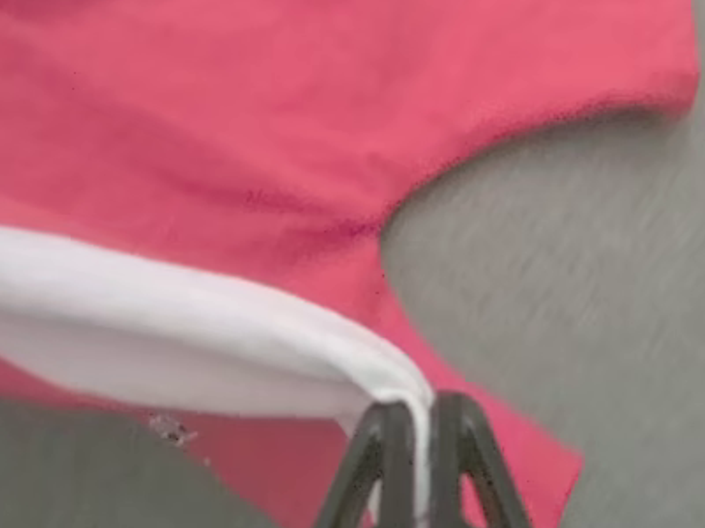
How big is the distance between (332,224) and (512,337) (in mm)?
59

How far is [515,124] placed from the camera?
259mm

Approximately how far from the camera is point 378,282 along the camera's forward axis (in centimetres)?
24.3

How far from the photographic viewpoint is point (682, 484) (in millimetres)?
219

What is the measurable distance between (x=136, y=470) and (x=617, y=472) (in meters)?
0.13

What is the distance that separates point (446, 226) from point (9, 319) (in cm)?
14.5

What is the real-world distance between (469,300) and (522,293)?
0.050ft

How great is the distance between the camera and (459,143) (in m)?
0.26

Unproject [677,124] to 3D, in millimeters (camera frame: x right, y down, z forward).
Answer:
(100, -43, 266)

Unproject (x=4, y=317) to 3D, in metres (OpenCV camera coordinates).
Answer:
(-0.051, 0.008, 0.132)

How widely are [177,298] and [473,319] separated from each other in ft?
0.44

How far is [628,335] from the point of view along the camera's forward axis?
23.7cm

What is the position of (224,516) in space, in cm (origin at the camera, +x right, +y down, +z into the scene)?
(-3.4, 6.7, 22.7)

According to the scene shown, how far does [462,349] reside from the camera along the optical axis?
0.779 feet

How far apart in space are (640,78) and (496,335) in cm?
9.1

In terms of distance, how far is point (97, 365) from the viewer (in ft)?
0.44

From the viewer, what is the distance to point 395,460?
0.300 feet

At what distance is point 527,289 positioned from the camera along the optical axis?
0.799 ft
